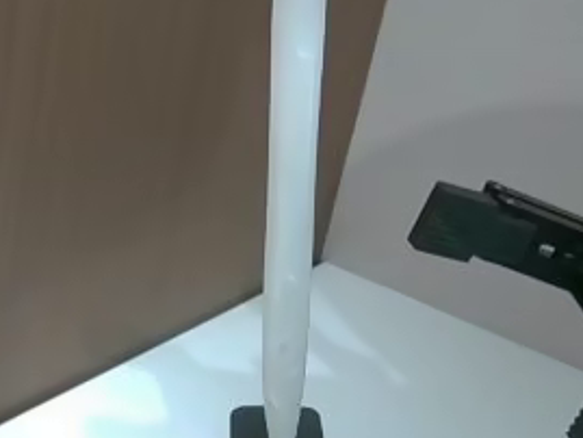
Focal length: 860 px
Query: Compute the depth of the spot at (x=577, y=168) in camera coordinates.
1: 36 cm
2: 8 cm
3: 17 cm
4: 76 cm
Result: 4
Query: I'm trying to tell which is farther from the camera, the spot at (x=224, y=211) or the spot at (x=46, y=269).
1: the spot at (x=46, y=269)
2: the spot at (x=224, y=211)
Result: 2
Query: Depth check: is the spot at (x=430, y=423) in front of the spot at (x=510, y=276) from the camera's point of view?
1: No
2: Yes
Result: 2
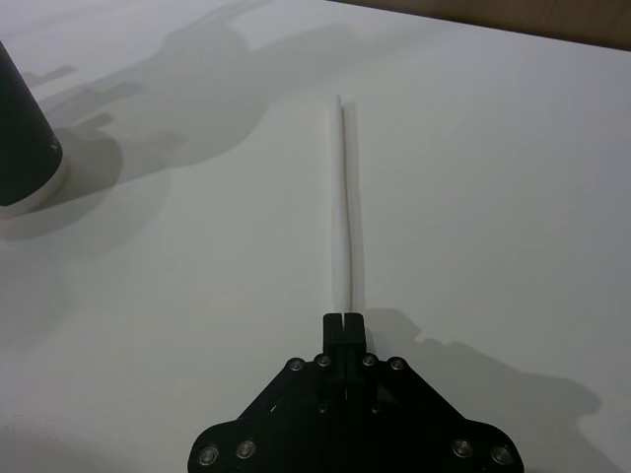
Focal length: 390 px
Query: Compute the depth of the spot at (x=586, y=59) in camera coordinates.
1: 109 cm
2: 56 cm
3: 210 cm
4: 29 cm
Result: 4
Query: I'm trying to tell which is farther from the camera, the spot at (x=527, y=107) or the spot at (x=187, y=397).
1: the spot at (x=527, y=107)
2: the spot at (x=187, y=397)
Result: 1
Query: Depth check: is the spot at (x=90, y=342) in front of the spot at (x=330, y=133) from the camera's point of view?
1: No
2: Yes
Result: 2
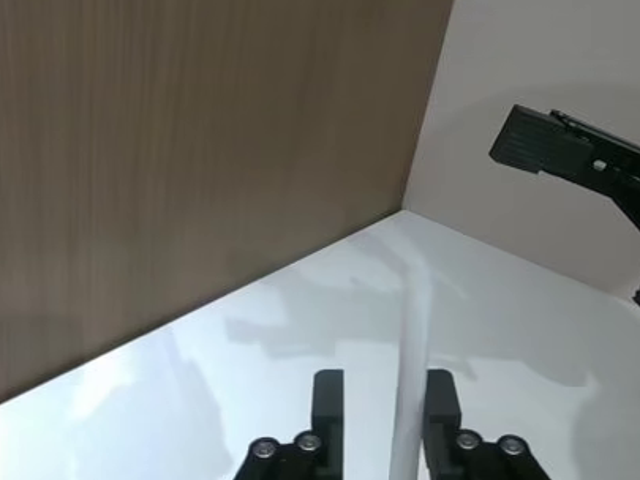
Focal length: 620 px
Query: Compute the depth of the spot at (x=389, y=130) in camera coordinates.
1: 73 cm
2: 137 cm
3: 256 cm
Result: 1
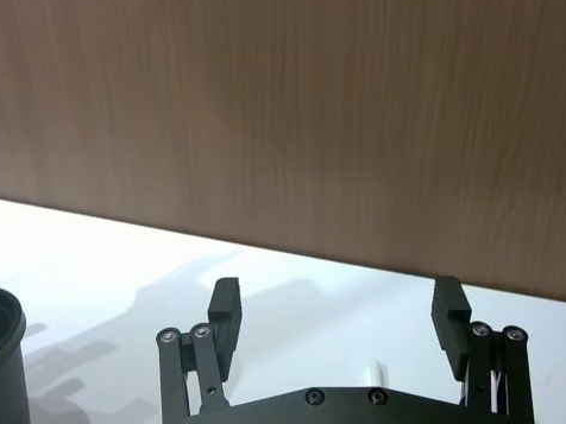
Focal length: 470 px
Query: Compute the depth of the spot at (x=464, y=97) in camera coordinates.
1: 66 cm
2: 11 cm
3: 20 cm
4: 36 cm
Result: 4
